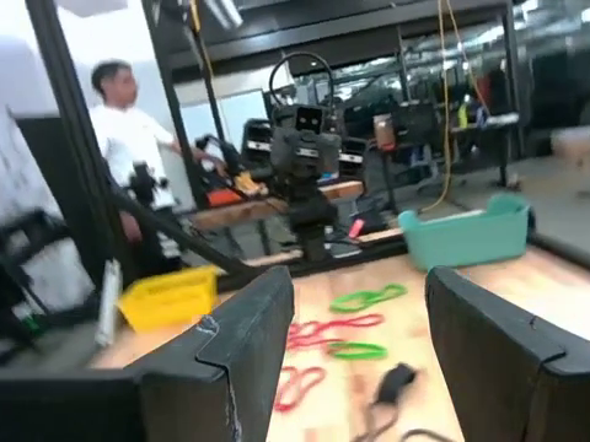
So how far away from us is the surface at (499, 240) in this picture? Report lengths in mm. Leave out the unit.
601

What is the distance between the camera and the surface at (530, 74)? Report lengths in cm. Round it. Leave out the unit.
366

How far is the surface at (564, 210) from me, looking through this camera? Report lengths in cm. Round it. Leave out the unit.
307

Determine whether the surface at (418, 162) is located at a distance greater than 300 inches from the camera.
No.

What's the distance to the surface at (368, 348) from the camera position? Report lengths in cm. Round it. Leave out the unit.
47

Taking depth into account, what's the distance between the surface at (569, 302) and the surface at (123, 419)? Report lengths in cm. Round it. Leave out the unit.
55

